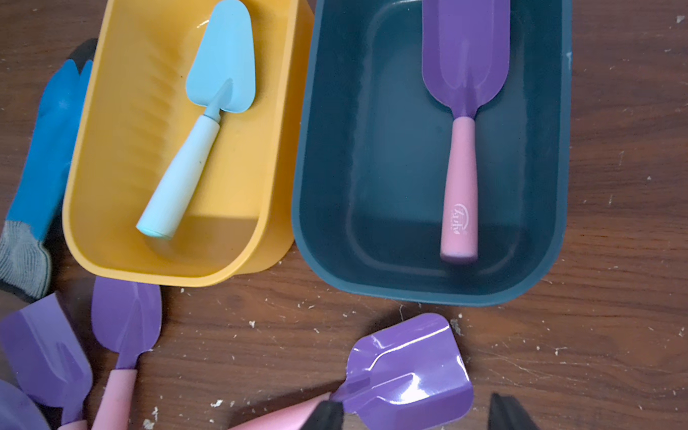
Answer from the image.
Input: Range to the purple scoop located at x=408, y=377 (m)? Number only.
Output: 0.230
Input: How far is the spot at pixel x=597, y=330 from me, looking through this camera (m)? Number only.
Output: 0.211
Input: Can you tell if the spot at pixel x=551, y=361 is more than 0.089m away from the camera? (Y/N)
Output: Y.
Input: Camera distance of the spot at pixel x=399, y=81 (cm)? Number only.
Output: 28.7
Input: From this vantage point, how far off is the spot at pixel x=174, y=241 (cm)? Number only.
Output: 32.2
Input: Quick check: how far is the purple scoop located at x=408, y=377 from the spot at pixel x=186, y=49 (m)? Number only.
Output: 0.337
